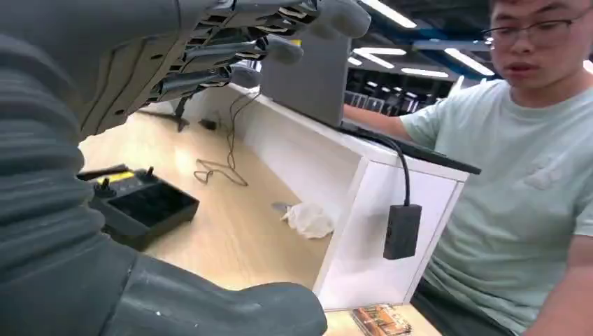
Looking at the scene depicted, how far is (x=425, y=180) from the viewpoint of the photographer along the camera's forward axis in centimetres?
42.6

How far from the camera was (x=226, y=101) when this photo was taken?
4.624ft

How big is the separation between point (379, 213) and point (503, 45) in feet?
1.212

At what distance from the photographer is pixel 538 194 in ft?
1.861

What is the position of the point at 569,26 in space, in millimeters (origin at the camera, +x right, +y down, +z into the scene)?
(408, -214, 450)

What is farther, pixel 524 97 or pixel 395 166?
pixel 524 97

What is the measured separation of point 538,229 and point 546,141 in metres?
0.167

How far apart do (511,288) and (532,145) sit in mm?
292

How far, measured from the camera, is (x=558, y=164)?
0.545 meters

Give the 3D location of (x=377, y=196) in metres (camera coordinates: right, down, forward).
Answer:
(0.107, 0.034, 0.397)

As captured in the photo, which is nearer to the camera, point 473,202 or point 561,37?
point 561,37

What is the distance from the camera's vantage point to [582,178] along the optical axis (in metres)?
0.524

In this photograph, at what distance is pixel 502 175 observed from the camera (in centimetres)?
61.9

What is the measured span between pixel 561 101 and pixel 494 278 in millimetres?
365

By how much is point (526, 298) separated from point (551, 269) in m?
0.078

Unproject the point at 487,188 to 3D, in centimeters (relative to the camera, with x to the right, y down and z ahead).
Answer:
(40.6, 4.0, 64.0)

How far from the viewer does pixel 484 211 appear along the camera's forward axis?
63.8 centimetres

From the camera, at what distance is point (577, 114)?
0.528 meters

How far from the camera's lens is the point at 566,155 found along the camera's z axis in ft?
1.763

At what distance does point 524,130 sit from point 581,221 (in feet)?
0.623
